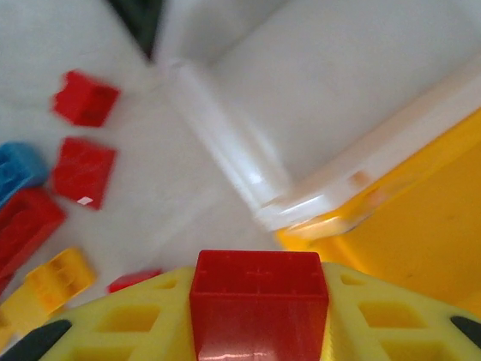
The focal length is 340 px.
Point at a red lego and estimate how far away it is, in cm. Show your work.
Pixel: (86, 99)
Opposite edges: (61, 90), (108, 113)
Size in pixels = sqrt((108 - 61)^2 + (113 - 90)^2) = 52 px
Physical size: about 3.3 cm
Depth = focal length * physical size / size in pixels = 340 * 3.3 / 52 = 21.6 cm
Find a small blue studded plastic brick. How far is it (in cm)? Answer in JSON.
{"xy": [15, 167], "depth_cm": 23.3}
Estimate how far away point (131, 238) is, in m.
0.24
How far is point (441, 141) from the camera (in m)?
0.14
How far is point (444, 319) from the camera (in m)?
0.06
